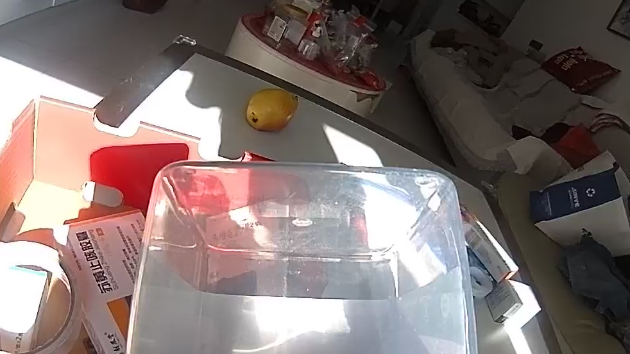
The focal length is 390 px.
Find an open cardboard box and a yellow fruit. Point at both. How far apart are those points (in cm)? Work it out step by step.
Open cardboard box: at (2, 190), depth ~ 23.4 cm
Yellow fruit: at (271, 109), depth ~ 51.4 cm
Difference in the image plane ~ 22.6 cm
Depth difference = 51.4 - 23.4 = 28.0 cm
Straight-line distance = sqrt(difference in the image plane**2 + depth difference**2) = sqrt(22.6**2 + 28.0**2) = 36.0 cm
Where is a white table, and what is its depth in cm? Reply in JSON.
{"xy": [207, 93], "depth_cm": 55.5}
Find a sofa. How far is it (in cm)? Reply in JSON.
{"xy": [566, 321], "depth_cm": 79.4}
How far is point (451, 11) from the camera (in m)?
4.441
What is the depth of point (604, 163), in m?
0.978
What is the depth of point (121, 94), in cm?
45.8
